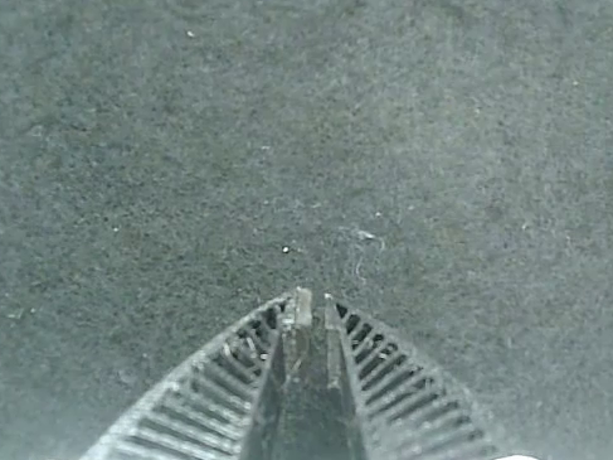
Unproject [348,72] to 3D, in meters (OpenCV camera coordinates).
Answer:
(0.011, -0.041, 0.149)

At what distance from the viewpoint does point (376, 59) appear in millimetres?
149

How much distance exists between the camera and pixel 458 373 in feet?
0.45

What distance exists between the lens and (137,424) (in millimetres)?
91

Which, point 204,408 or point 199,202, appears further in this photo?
point 199,202

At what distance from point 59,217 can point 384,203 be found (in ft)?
0.28

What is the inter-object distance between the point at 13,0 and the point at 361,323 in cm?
13.3

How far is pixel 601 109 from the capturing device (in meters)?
0.14

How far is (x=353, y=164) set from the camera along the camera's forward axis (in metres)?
0.15

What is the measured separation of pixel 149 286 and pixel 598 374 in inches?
4.39

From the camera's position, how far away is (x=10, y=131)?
0.518ft

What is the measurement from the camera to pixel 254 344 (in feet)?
0.37

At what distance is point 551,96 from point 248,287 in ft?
0.30

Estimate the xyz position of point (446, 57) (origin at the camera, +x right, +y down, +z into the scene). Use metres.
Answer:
(0.036, -0.045, 0.146)

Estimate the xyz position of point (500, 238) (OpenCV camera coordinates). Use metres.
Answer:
(0.048, 0.002, 0.139)

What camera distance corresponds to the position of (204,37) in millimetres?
155

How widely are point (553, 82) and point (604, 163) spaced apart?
24 mm

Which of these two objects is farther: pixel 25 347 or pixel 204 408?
pixel 25 347

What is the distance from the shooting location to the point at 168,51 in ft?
0.51
